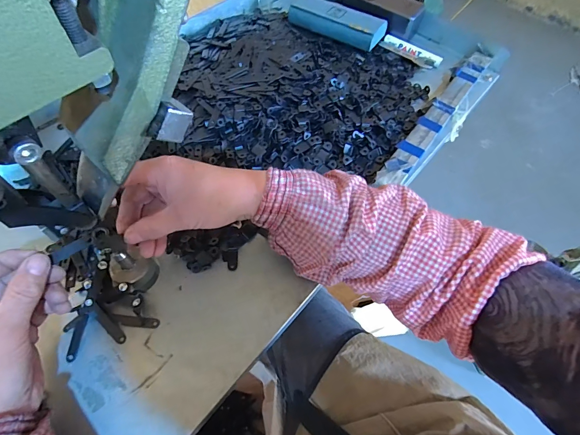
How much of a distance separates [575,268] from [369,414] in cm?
66.3

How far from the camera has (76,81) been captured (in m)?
0.141

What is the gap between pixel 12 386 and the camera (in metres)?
0.214

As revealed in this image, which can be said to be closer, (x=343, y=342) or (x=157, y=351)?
(x=157, y=351)

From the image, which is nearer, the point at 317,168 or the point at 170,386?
the point at 170,386

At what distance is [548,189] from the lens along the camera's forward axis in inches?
63.07

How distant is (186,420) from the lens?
11.08 inches

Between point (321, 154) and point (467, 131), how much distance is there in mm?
1489

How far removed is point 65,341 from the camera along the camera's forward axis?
30.3cm

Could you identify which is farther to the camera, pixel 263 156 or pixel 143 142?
pixel 263 156

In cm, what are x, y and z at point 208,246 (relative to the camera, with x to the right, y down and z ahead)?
(-8.5, 3.0, 34.6)

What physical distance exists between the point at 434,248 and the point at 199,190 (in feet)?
0.669

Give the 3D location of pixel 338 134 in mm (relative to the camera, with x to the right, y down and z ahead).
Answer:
(61, -106, 422)

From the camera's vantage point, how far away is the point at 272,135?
409mm

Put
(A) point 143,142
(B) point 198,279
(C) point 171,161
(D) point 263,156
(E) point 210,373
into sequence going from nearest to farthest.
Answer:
1. (A) point 143,142
2. (C) point 171,161
3. (E) point 210,373
4. (B) point 198,279
5. (D) point 263,156

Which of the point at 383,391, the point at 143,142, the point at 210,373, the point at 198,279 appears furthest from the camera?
the point at 383,391

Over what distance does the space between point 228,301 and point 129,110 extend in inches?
8.41

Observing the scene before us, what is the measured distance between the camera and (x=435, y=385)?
19.14 inches

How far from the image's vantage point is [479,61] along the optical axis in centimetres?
52.2

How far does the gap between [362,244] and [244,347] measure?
14.6cm

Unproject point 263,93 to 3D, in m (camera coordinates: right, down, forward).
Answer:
(-0.036, -0.167, 0.443)

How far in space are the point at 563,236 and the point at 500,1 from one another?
1.516 meters

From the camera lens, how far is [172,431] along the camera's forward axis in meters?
0.275
